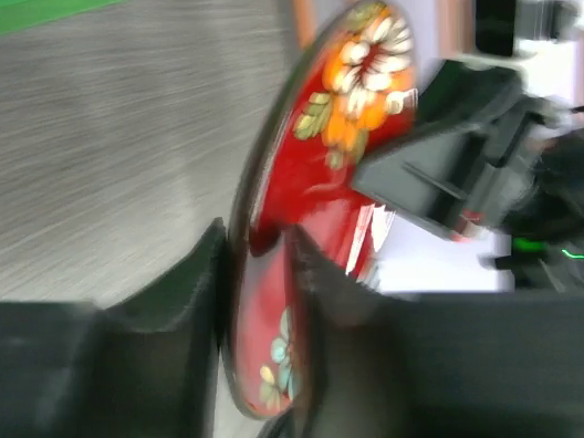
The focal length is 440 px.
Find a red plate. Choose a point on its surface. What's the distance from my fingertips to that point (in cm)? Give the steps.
Where the fingertips would meet: at (258, 228), depth ≈ 14.9 cm
Red plate: at (347, 100), depth ≈ 17.1 cm
Forward = object depth - fingertip depth = 17.1 - 14.9 = 2.2 cm
Right of the fingertips ≈ 3.4 cm
Down from the fingertips ≈ -4.8 cm
Straight-line distance = √(forward² + right² + down²) = √(2.2² + 3.4² + (-4.8)²) = 6.3 cm
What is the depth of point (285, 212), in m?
0.141
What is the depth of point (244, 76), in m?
0.392
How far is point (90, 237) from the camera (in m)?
0.248
